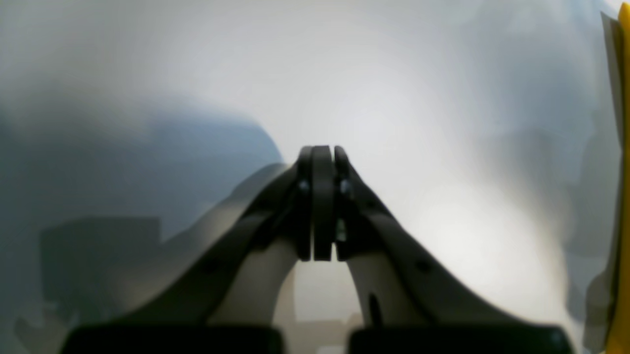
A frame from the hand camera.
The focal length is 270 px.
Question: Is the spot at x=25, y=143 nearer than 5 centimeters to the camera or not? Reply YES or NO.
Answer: NO.

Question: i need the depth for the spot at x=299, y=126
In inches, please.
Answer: Roughly 5.5 inches from the viewpoint.

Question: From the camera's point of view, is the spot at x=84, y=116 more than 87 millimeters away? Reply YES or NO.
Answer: YES.

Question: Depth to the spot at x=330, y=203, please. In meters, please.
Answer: It's roughly 0.093 meters from the lens.

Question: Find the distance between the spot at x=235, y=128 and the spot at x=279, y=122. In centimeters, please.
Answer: Close to 2.3 centimeters.

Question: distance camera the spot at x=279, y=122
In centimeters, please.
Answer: Close to 13.9 centimeters.

